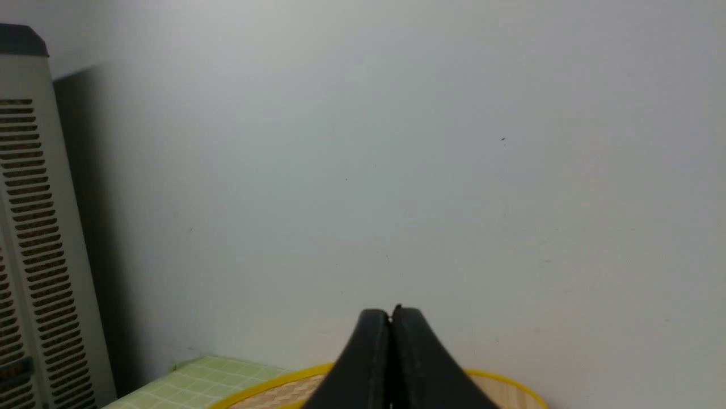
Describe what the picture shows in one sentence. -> A dark two-fingered gripper points toward a yellow-rimmed round object on a pale green surface, with a plain grey-white wall behind and a tall slatted unit on the left.
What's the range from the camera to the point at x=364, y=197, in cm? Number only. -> 80.7
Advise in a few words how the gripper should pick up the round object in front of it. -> Pinch it by the rim.
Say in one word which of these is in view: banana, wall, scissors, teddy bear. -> Wall
